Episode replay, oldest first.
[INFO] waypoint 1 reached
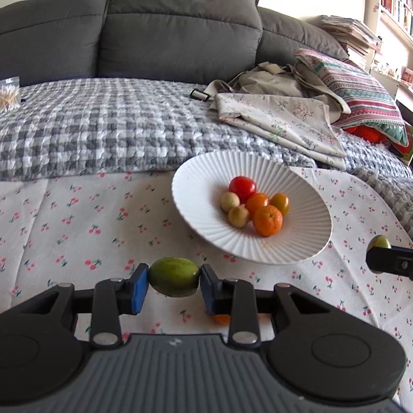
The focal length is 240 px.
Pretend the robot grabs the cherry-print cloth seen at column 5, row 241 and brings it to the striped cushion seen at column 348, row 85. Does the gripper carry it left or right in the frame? right
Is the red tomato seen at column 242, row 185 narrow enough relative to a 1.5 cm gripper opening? no
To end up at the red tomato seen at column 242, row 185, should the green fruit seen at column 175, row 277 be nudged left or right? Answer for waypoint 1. right
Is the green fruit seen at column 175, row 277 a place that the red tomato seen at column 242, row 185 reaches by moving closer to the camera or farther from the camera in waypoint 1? closer
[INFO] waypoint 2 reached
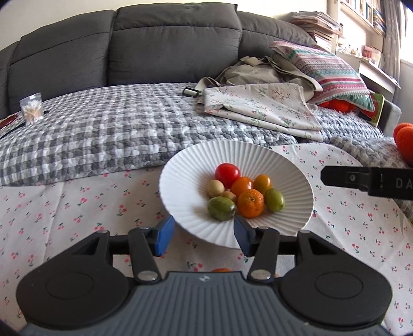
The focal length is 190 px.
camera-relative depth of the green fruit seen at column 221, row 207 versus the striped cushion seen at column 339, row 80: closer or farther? closer
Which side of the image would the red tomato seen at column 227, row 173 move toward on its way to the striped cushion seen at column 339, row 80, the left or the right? right
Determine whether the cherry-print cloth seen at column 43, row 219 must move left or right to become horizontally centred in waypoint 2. right
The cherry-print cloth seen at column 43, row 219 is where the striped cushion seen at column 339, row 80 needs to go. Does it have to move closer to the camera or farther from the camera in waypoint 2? closer
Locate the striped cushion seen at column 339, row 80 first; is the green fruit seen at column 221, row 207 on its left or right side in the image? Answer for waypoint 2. left
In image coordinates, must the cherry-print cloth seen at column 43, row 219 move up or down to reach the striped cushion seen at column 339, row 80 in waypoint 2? up
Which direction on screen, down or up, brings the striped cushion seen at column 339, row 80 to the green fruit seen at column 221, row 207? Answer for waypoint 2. down
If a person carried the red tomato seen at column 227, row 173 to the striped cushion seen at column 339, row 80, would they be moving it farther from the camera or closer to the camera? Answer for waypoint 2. farther
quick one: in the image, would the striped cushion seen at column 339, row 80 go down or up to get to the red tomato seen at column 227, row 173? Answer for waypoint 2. down
